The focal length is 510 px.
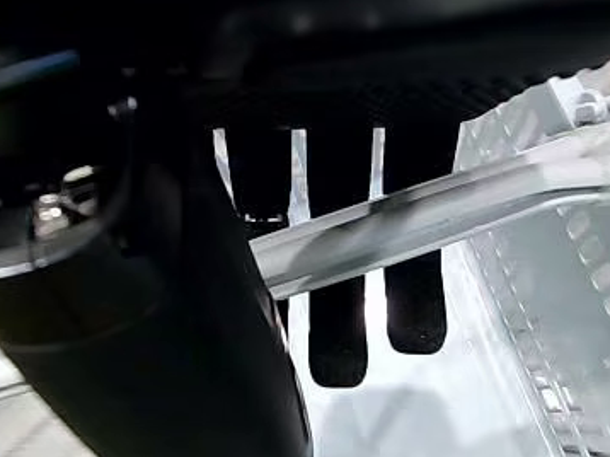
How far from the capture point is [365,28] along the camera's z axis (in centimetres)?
5.2

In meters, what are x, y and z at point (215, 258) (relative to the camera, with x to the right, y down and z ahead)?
(-0.011, 0.004, 0.060)

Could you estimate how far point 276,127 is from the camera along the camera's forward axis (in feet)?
0.266

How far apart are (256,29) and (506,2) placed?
2.4cm

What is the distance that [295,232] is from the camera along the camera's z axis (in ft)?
0.329

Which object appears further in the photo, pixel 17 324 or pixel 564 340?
pixel 564 340

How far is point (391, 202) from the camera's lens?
10.1 centimetres

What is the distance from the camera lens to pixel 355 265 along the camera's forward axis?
0.098m

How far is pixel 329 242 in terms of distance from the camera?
0.097 metres

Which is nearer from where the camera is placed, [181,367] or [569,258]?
[181,367]

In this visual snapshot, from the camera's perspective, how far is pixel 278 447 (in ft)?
0.241

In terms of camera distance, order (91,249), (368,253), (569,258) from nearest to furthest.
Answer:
1. (91,249)
2. (368,253)
3. (569,258)

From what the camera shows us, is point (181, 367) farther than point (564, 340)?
No

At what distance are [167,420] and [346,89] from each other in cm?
4.6

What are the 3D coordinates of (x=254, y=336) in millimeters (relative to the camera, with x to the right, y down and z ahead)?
(-7, 14, 66)

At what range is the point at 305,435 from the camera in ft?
0.267

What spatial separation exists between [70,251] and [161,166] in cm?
1.3

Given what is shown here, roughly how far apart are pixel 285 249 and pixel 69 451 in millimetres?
727

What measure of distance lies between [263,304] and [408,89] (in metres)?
0.033

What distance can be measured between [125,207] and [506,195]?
0.239 feet

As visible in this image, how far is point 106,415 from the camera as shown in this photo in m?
0.059

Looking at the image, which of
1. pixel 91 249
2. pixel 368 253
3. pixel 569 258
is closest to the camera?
pixel 91 249

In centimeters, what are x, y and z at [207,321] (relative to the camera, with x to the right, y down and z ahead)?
(-1.2, 1.1, 5.9)
